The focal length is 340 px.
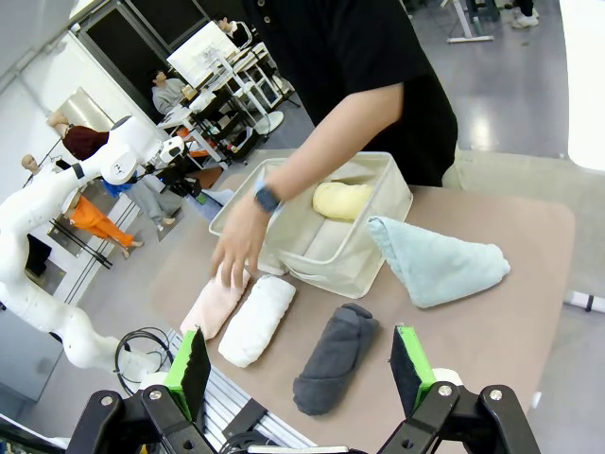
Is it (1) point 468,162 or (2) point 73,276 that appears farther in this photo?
(2) point 73,276

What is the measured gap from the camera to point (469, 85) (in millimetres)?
2292

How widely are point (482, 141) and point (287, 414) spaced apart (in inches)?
77.73

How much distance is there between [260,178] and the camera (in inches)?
38.68

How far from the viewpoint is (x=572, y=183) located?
1400 mm

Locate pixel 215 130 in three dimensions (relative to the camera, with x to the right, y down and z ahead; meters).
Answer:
(-0.850, -1.006, 3.168)

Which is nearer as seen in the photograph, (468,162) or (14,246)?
(14,246)

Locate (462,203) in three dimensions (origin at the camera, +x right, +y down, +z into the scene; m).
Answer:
(0.341, -0.064, 0.680)

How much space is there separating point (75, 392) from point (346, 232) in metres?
3.423

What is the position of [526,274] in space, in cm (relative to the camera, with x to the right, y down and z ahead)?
(39.3, 7.2, 51.6)

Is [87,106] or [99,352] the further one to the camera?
[87,106]

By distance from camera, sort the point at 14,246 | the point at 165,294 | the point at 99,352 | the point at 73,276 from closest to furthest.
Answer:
the point at 14,246
the point at 99,352
the point at 165,294
the point at 73,276

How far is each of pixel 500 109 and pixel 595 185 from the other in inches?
35.88

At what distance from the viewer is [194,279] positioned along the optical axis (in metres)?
1.032

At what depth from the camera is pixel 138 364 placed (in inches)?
37.44

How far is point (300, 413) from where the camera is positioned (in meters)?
0.591

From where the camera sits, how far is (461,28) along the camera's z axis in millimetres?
2848

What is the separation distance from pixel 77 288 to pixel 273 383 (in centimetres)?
418.6

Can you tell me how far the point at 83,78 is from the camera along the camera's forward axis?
10.739 ft

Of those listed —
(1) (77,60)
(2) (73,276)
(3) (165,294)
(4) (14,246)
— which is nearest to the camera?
(4) (14,246)

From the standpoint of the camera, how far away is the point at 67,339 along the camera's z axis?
2.481 ft

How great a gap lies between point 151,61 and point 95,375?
3.761 metres

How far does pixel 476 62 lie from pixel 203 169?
3025 mm
